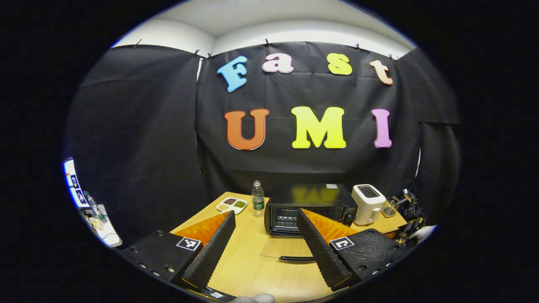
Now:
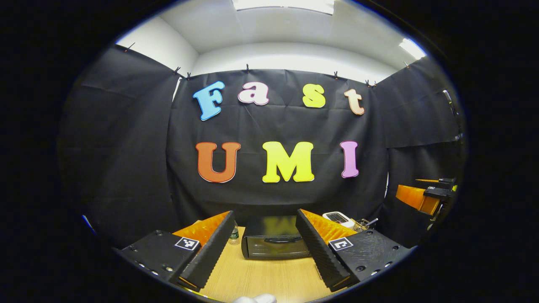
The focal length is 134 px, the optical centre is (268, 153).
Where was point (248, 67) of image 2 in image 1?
[268, 41]
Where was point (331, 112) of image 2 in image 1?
[359, 80]
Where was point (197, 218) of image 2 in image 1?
[225, 189]
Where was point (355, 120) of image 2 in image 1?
[385, 89]
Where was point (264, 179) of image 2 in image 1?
[294, 145]
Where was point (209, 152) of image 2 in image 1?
[237, 120]
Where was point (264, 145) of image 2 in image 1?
[293, 110]
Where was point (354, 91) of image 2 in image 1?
[379, 62]
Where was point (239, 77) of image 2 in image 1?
[260, 50]
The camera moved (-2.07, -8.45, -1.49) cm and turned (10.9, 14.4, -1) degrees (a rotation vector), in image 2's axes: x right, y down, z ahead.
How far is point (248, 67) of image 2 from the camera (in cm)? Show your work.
In image 1: (268, 41)
Lens distortion: too large to triangulate
Depth ≈ 97.9 cm
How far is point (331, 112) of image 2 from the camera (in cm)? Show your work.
In image 1: (359, 80)
Lens distortion: too large to triangulate
Depth ≈ 92.5 cm
